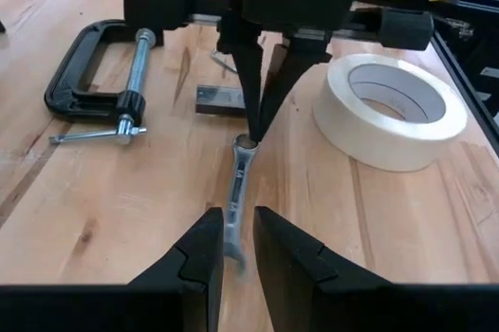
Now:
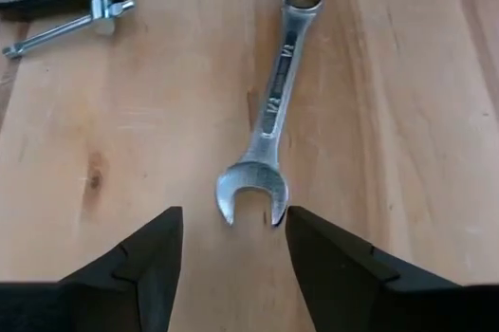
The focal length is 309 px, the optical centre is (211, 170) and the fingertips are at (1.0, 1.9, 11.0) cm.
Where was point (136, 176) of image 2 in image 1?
[117, 241]
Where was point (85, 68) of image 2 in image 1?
[101, 162]
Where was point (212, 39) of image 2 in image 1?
[192, 162]
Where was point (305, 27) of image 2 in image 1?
[249, 160]
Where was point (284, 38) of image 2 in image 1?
[237, 166]
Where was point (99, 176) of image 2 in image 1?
[90, 235]
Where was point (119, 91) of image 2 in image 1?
[121, 182]
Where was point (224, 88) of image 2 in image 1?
[192, 195]
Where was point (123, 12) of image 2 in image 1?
[138, 134]
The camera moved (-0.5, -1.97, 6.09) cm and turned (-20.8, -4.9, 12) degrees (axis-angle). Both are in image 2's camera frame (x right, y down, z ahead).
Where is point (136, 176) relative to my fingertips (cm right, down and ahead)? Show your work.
In image 1: (117, 241)
Lens distortion: small
Without the rotation = (117, 241) rotated by (20.8, 4.9, -12) degrees = (152, 142)
Disparity in y = 142 − 176 = -34 px
Pixels from centre = 142 − 170 = -28 px
Depth = (focal length × move down − pixels from centre × move ahead) ÷ disparity = (309 × (-1.97) − (-28) × 6.09) ÷ (-34) = (-608.73 − (-170.52)) ÷ (-34) = -438.21 ÷ (-34) = 12.9 cm
Right of the camera = (x − centre x) × depth ÷ focal length = (136 − 211) × 12.9 ÷ 309 = -3.1 cm
Down from the camera = (y − centre y) × depth ÷ focal length = (176 − 170) × 12.9 ÷ 309 = 0.3 cm
From the fingertips = (right, down, depth) − fingertips = (-3.1, 0.3, 12.9) − (1.0, 1.9, 11.0) = (-4.1, -1.6, 1.9) cm
Would the fingertips close on that exact spot? no
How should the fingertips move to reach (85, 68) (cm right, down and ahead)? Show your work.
In image 1: (101, 162)
Lens distortion: small
Without the rotation = (101, 162) rotated by (20.8, 4.9, -12) degrees = (113, 68)
Disparity in x = 113 − 85 = 28 px
Pixels from centre = 113 − 211 = -98 px
Depth = (focal length × move right − pixels from centre × move ahead) ÷ disparity = (309 × (-0.5) − (-98) × 6.09) ÷ 28 = (-154.5 − (-596.82)) ÷ 28 = 442.32 ÷ 28 = 15.8 cm
Right of the camera = (x − centre x) × depth ÷ focal length = (85 − 211) × 15.8 ÷ 309 = -6.4 cm
Down from the camera = (y − centre y) × depth ÷ focal length = (68 − 170) × 15.8 ÷ 309 = -5.2 cm
From the fingertips = (right, down, depth) − fingertips = (-6.4, -5.2, 15.8) − (1.0, 1.9, 11.0) = (-7.4, -7.1, 4.8) cm
Would the fingertips close on that exact spot? no
